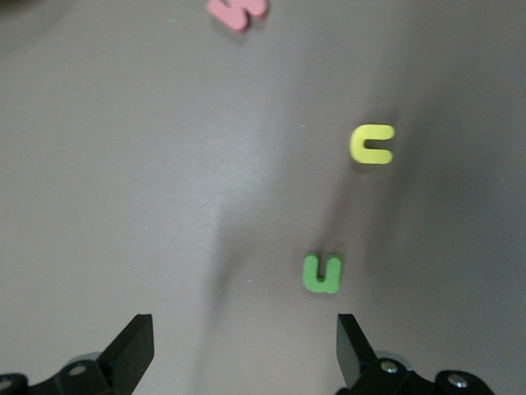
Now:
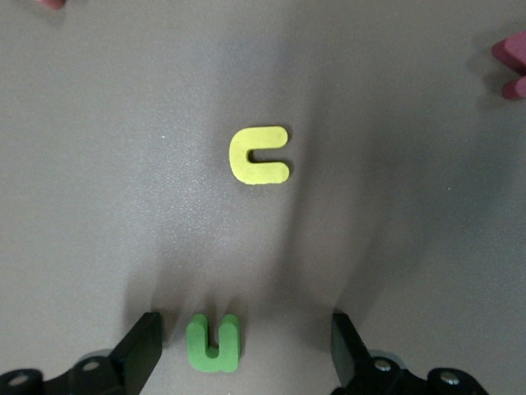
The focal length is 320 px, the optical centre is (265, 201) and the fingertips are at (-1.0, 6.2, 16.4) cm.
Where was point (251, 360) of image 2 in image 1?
[346, 288]
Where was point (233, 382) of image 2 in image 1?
[330, 302]
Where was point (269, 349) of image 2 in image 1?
[360, 280]
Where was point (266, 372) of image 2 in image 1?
[357, 297]
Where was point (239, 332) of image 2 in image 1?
[341, 265]
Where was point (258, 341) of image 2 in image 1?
[353, 274]
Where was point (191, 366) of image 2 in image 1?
[305, 286]
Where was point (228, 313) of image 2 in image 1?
[334, 253]
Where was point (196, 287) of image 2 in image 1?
[311, 233]
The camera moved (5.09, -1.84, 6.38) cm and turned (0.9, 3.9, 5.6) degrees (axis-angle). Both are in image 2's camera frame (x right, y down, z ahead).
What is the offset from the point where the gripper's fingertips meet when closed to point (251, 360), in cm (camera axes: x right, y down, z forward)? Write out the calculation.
Match in image 1: (346, 288)
Lens distortion: small
With the camera's turn undone = (346, 288) rotated by (-0.9, -3.9, -5.6) degrees = (332, 285)
Disparity in x = 332 - 251 = 81 px
Pixels from centre = 332 - 265 = 67 px
Depth = (focal length × move right - pixels from centre × move ahead) / disparity = (320 × 5.09 - 67 × 6.38) / 81 = (1628.8 - 427.46) / 81 = 1201.34 / 81 = 14.8 cm
Right of the camera ≈ -0.6 cm
Down from the camera ≈ 7.5 cm
Offset = (right, down, depth) - fingertips = (-0.6, 7.5, 14.8) - (-1.0, 6.2, 16.4) = (0.4, 1.3, -1.6) cm
Is that point where the fingertips would close? maybe
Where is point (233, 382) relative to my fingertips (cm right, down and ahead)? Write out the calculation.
Match in image 1: (330, 302)
Lens distortion: small
With the camera's turn undone = (330, 302) rotated by (-0.9, -3.9, -5.6) degrees = (318, 301)
Disparity in x = 318 - 233 = 85 px
Pixels from centre = 318 - 265 = 53 px
Depth = (focal length × move right - pixels from centre × move ahead) / disparity = (320 × 5.09 - 53 × 6.38) / 85 = (1628.8 - 338.14) / 85 = 1290.66 / 85 = 15.2 cm
Right of the camera = (x - centre x) × depth / focal length = (233 - 265) × 15.2 / 320 = -1.5 cm
Down from the camera = (y - centre y) × depth / focal length = (382 - 201) × 15.2 / 320 = 8.6 cm
Offset = (right, down, depth) - fingertips = (-1.5, 8.6, 15.2) - (-1.0, 6.2, 16.4) = (-0.5, 2.4, -1.2) cm
Is that point where the fingertips would close? no
